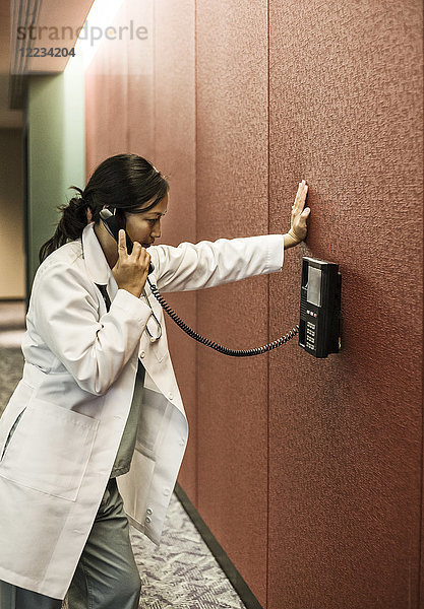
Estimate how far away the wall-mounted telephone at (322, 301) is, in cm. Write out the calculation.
Edges: (322, 260), (318, 359)
True size across the view ≈ 22.4 cm
Size in the image = √((322 − 318)² + (359 − 260)²) = 99 px
Focal length ≈ 800 px
Depth = focal length × true size / size in the image = 800 × 22.4 / 99 = 181.0 cm
